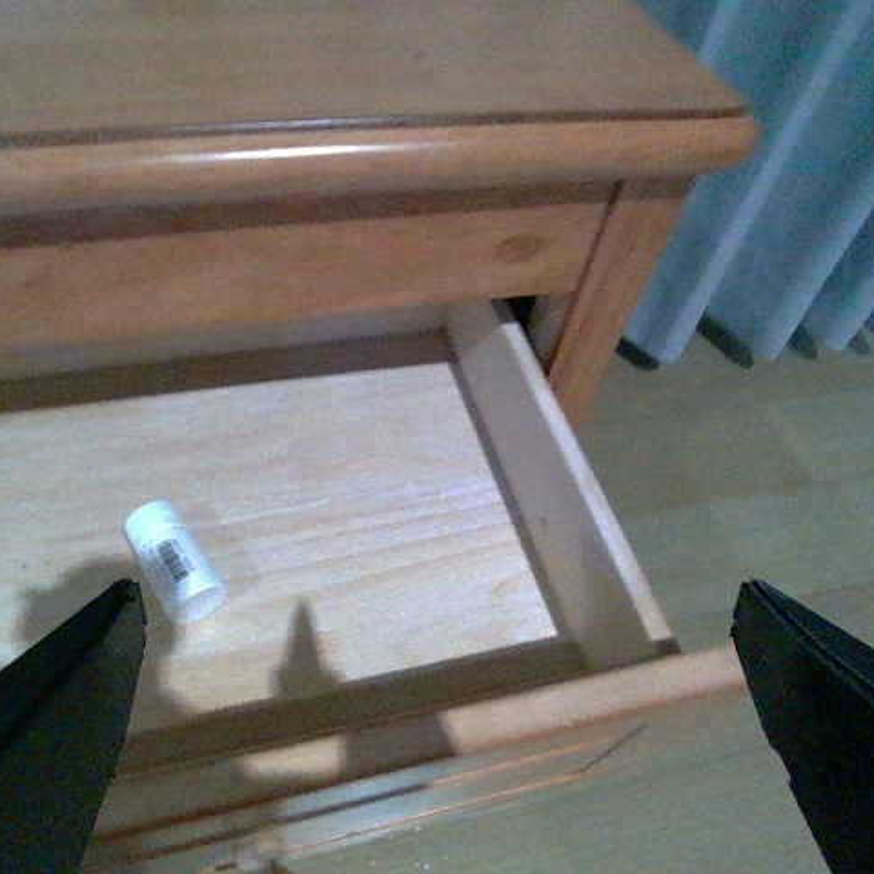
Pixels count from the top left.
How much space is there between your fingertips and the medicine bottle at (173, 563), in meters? 0.258 m
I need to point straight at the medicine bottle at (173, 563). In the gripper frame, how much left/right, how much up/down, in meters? 0.102 m to the left and 0.146 m down
